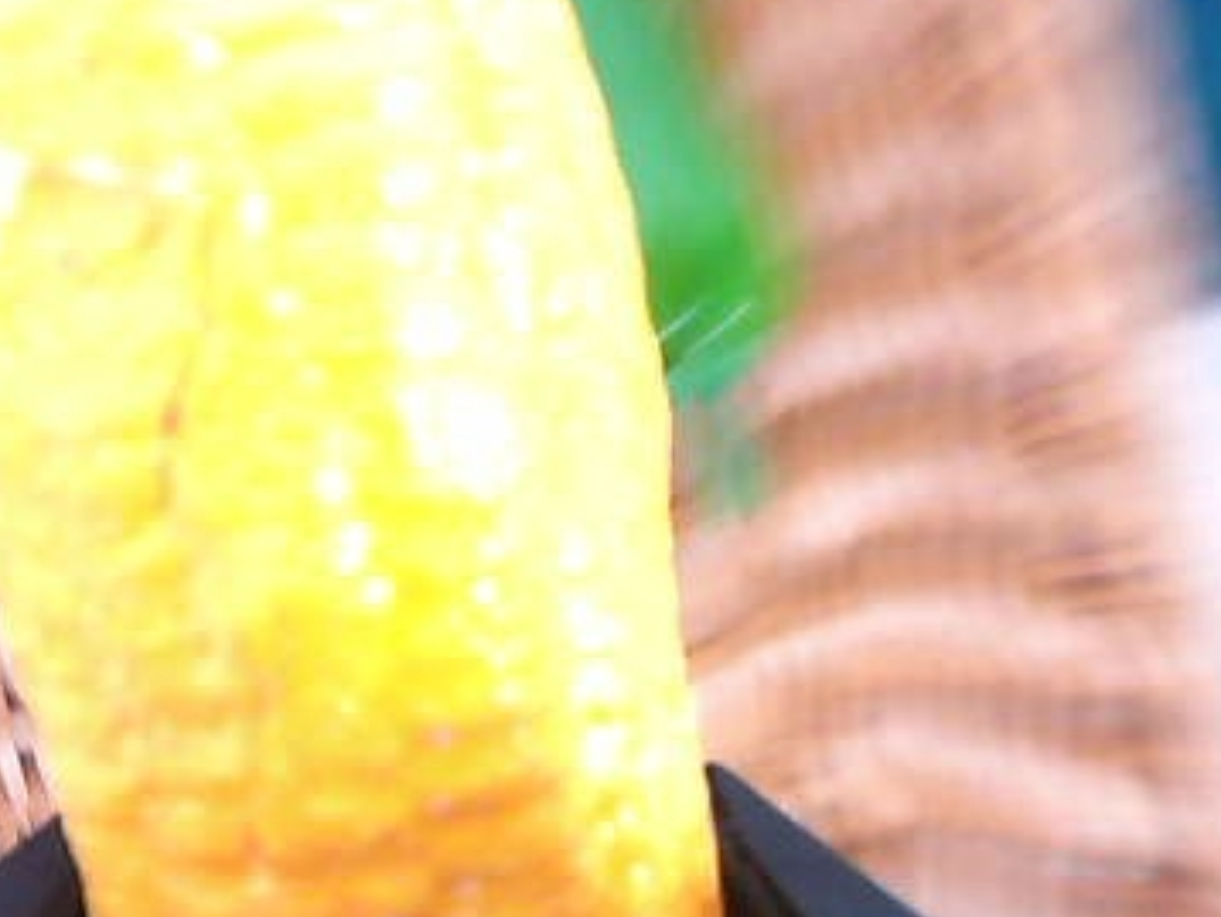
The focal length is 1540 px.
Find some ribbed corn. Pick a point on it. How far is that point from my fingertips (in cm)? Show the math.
Where the fingertips would meet: at (433, 814), depth ≈ 12.3 cm
Ribbed corn: at (298, 543), depth ≈ 7.9 cm
Ahead = object depth - fingertip depth = 7.9 - 12.3 = -4.4 cm
Right of the fingertips ≈ -0.7 cm
Down from the fingertips ≈ -2.4 cm
Straight-line distance = sqrt(ahead^2 + right^2 + down^2) = sqrt((-4.4)^2 + (-0.7)^2 + (-2.4)^2) = 5.1 cm
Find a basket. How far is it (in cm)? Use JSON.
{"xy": [943, 475], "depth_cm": 20.6}
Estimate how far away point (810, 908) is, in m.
0.10
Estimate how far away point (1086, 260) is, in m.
0.18
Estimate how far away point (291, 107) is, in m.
0.08
